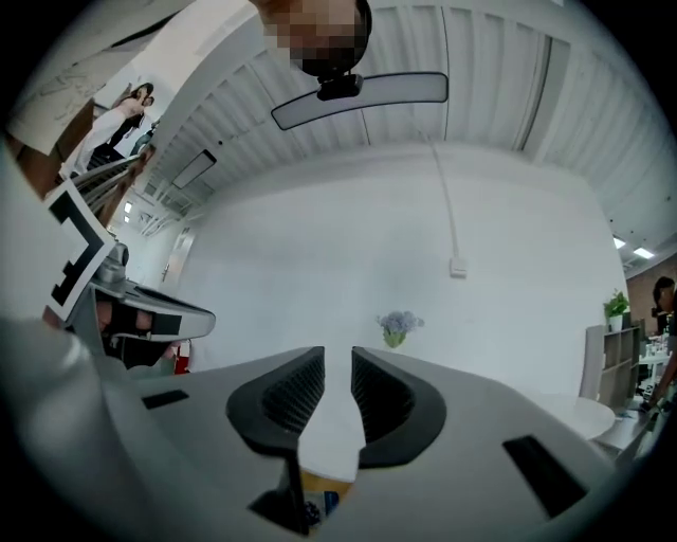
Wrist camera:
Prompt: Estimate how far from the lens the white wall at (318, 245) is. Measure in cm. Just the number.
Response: 107.1

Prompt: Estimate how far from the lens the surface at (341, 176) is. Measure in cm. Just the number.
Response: 128.0

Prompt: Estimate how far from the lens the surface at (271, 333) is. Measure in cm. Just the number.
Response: 94.1

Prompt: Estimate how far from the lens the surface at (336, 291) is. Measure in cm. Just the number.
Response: 90.8

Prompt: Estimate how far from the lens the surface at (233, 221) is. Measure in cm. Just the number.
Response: 159.1

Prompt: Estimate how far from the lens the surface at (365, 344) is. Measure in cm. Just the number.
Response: 75.4

